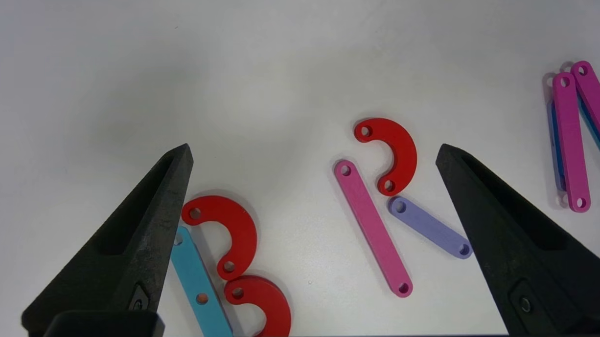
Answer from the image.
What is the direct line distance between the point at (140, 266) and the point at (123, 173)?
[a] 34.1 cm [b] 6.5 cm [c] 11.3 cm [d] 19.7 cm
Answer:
d
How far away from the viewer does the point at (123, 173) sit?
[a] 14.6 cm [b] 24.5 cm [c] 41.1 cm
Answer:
b
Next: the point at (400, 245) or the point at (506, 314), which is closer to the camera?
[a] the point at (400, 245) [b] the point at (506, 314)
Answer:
b
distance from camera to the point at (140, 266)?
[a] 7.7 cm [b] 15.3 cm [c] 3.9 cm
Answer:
a
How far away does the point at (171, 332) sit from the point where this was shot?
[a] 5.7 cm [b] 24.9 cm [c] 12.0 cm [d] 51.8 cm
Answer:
b
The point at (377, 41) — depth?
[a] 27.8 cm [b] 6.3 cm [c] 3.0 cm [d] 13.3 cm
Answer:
a
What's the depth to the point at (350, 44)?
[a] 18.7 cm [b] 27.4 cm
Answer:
b
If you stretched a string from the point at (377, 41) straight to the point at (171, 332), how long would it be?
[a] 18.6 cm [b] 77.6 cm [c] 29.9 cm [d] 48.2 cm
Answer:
c
